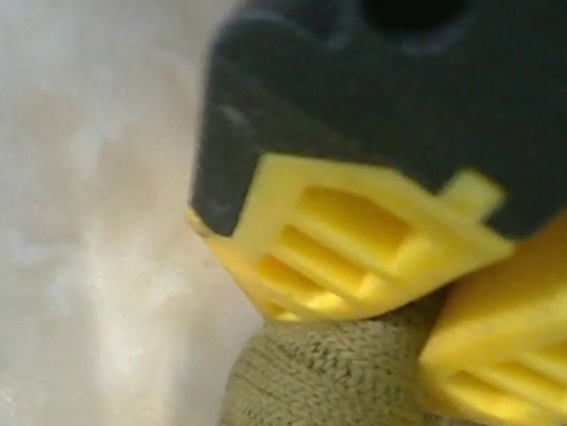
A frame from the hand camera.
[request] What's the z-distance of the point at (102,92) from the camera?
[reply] Its depth is about 4 inches.
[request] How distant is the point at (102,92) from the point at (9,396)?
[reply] The distance is about 2 inches.
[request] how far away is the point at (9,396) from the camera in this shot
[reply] Maybe 4 inches.
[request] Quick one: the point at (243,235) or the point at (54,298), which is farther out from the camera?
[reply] The point at (54,298), I'd say.
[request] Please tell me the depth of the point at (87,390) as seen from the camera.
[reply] It's roughly 4 inches from the lens.
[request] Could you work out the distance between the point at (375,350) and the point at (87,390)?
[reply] Straight line: 2 inches.
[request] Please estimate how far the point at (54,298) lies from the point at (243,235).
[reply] That's roughly 2 inches.
